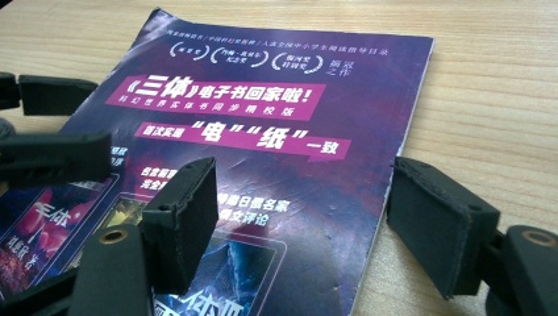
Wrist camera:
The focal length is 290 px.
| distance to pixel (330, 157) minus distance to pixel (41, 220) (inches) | -0.9 |
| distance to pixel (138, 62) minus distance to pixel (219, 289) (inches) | 3.8 |
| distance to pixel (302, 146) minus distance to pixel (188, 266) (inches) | 2.0 |
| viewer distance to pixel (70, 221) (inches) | 5.2 |
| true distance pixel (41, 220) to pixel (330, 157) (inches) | 5.6 |
